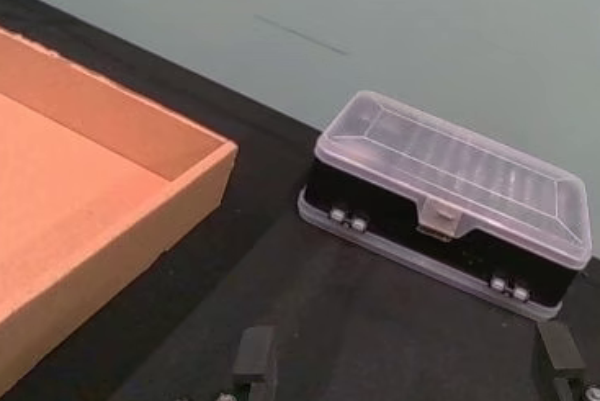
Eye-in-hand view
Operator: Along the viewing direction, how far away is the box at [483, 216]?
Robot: Looking through the camera, the box at [483, 216] is about 33.7 cm away.
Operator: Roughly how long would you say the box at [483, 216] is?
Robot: The longest side of the box at [483, 216] is approximately 15.4 cm.
